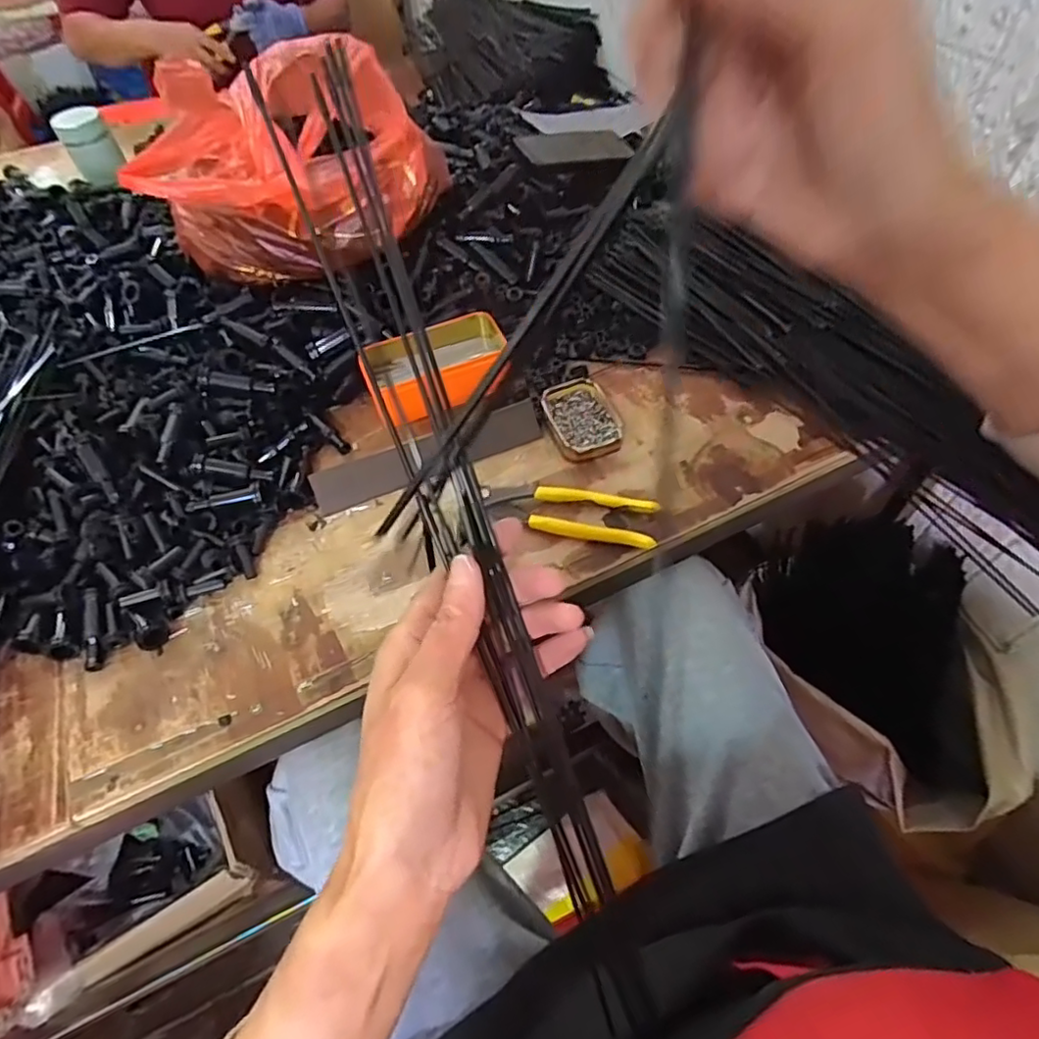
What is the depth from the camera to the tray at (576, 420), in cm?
59.0
